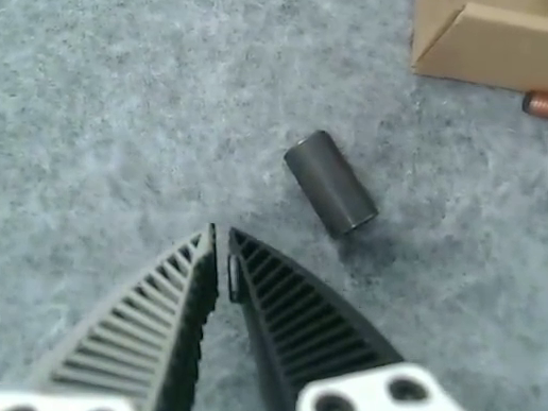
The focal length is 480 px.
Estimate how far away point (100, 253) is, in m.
0.160
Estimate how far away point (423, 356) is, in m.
0.160
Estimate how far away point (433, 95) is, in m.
0.188
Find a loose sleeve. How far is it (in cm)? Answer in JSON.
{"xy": [330, 183], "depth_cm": 15.9}
